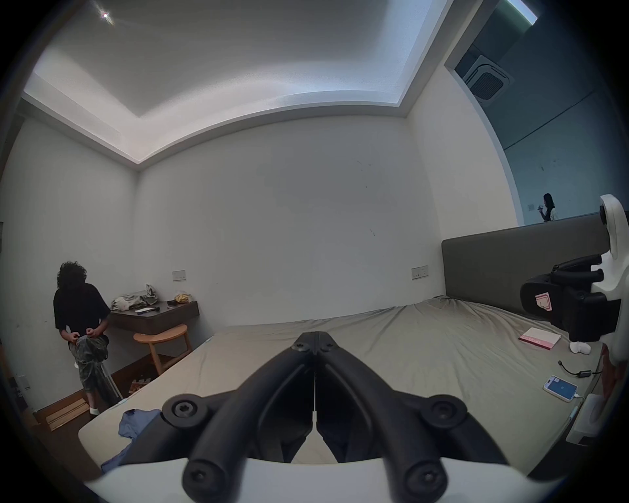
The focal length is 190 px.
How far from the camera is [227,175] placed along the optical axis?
1503 millimetres

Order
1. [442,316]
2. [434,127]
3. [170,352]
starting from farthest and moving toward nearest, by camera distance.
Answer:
[170,352]
[434,127]
[442,316]

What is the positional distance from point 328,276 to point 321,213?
51.5 cm

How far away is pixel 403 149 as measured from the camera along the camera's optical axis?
59.04 inches

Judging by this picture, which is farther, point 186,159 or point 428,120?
point 186,159

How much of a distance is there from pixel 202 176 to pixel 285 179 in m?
0.852

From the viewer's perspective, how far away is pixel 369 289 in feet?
4.754

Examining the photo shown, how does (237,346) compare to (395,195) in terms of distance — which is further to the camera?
(395,195)

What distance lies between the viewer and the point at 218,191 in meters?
1.497

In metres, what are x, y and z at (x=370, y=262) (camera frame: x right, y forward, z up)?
(0.451, 1.459, -0.080)

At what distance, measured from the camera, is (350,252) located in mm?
1464

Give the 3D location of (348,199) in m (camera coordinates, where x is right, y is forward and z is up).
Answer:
(0.280, 1.483, 0.436)

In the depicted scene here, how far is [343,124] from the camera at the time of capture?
1.516 m

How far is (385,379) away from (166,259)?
6.599ft

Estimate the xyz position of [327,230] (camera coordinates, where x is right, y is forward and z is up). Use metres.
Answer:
(0.098, 1.473, 0.177)

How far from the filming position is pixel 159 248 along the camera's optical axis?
148.3cm

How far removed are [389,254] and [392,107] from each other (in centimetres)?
147.6

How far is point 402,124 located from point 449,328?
1916 millimetres

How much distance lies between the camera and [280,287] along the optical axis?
1.457m

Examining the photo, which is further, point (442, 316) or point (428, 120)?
point (428, 120)

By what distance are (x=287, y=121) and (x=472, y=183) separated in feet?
5.595

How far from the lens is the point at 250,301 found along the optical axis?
145.6 centimetres

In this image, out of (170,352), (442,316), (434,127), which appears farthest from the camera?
(170,352)
